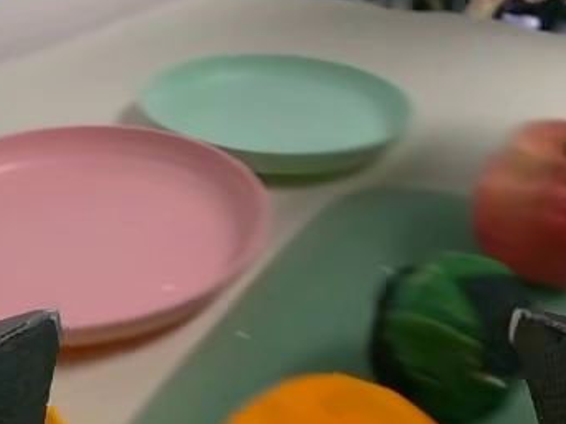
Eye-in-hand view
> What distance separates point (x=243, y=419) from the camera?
16.7 centimetres
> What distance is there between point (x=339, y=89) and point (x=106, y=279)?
29.2 centimetres
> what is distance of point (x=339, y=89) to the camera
53.0 centimetres
